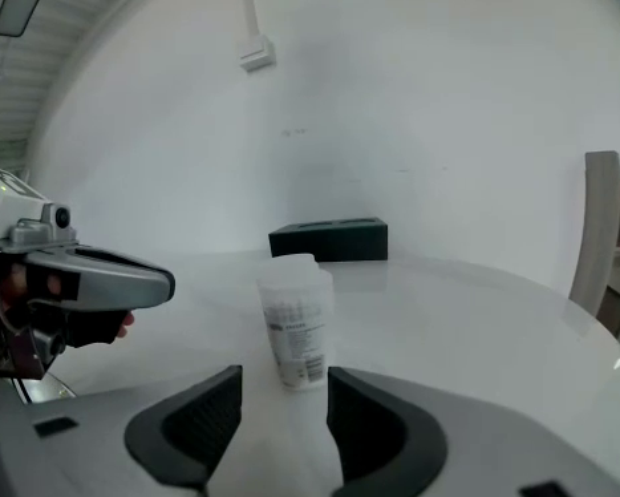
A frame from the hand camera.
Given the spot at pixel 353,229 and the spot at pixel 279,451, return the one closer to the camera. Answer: spot at pixel 279,451
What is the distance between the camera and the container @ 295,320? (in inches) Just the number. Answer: 4.0
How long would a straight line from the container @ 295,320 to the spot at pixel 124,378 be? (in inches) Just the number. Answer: 7.5
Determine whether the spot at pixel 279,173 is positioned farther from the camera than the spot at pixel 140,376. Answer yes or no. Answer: yes
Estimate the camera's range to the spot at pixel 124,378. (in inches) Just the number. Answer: 4.7
